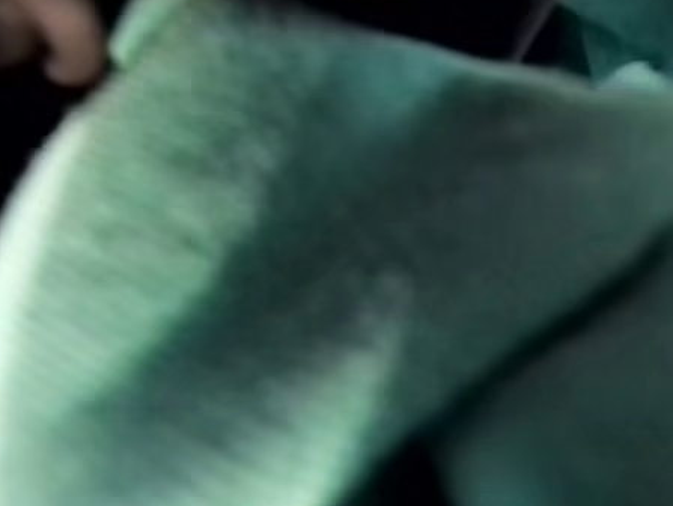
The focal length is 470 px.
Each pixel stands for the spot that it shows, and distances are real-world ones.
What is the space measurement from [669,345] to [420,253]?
0.083ft

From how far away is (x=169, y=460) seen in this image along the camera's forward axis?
0.153 feet

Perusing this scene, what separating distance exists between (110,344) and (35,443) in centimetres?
1.3

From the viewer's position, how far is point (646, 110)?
0.05m

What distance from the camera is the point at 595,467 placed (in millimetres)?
40

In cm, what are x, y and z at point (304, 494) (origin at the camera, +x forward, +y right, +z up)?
(4.5, -0.3, -2.4)

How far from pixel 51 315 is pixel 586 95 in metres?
0.06

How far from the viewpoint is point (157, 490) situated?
0.151 feet

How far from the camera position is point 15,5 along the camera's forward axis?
80 millimetres

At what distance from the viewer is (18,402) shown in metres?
0.05

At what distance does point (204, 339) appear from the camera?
0.169 ft

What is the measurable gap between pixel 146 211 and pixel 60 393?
0.072 ft

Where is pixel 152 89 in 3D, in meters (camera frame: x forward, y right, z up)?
(0.060, -0.022, 0.019)

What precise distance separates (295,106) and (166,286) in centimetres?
2.5

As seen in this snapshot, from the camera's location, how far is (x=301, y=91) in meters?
0.06

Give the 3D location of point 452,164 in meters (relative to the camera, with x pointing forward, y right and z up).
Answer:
(0.054, 0.013, 0.010)

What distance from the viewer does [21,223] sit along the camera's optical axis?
5.7 centimetres
